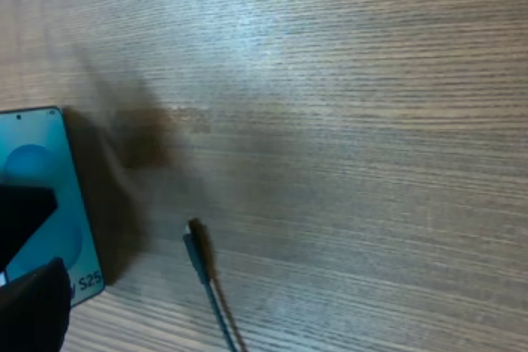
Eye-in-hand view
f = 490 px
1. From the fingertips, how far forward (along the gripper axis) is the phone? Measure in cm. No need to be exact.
22cm
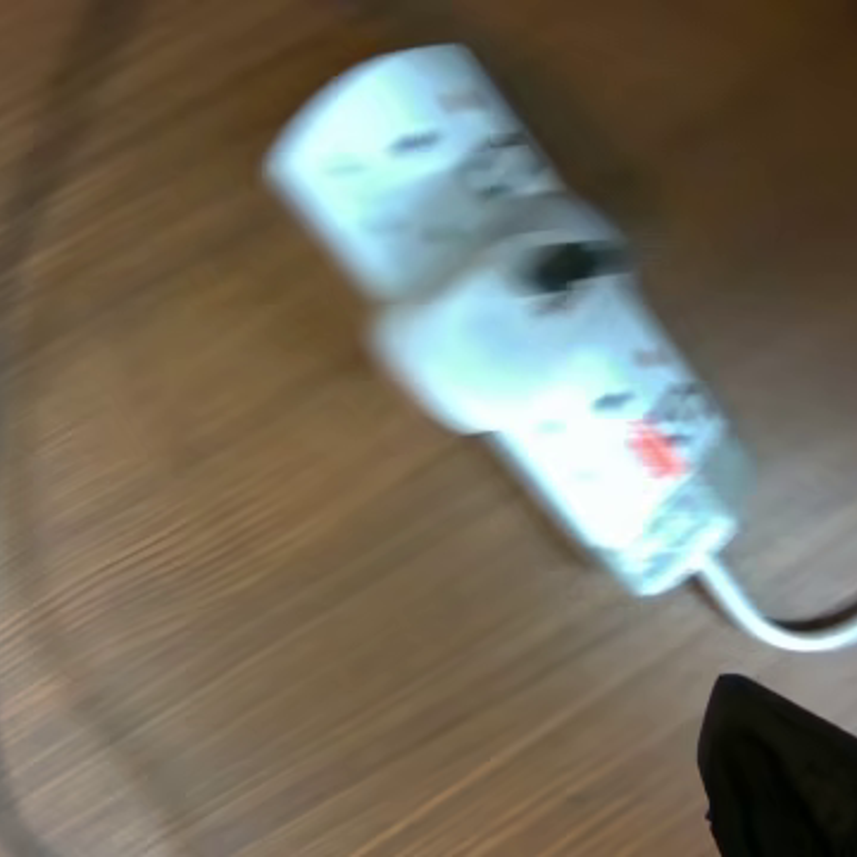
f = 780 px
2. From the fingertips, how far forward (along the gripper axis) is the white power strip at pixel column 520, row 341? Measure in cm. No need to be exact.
14cm
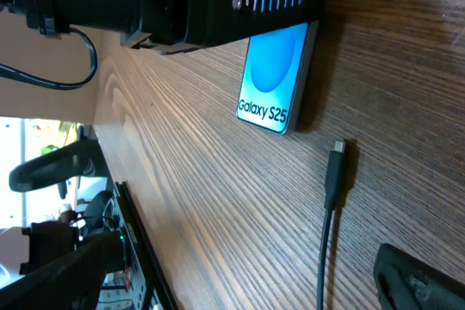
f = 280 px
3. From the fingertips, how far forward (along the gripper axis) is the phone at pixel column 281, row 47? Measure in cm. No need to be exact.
12cm
